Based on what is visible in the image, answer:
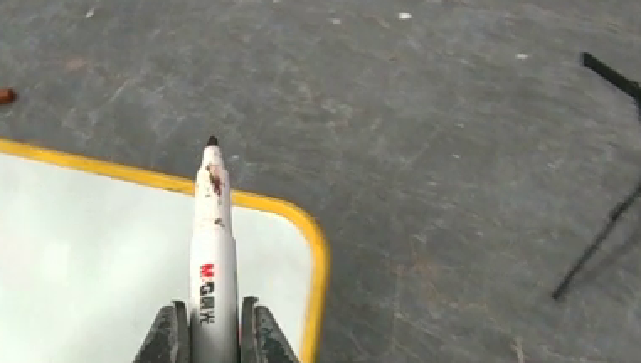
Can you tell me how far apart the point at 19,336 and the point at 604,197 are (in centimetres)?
38.3

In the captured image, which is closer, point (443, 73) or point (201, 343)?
point (201, 343)

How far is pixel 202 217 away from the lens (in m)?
0.162

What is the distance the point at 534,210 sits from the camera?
514 millimetres

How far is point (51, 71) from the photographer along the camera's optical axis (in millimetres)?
643

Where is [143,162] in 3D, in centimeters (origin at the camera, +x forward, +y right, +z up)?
(58.0, -14.4, 1.6)

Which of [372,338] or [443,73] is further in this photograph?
[443,73]

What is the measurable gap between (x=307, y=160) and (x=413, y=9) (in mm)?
157

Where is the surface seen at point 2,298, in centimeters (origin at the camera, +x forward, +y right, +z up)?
(34.3, -15.9, -5.8)

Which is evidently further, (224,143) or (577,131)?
(224,143)

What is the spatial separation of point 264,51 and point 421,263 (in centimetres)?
22.8

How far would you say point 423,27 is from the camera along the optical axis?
0.601m

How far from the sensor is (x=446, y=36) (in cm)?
59.4

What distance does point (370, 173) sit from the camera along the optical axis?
0.545 m

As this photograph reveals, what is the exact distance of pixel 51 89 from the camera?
63.3 centimetres

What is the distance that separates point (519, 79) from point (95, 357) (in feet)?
1.238

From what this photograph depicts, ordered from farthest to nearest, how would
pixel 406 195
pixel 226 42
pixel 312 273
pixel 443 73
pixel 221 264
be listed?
pixel 226 42, pixel 443 73, pixel 406 195, pixel 312 273, pixel 221 264

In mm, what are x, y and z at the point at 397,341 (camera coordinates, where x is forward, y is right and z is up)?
(483, 50, -106)

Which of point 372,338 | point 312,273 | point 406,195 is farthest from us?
point 406,195

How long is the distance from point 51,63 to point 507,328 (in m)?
0.450

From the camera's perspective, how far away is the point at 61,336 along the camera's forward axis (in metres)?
0.334

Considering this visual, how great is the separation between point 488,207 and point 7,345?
12.95 inches

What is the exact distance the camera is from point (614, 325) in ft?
1.543
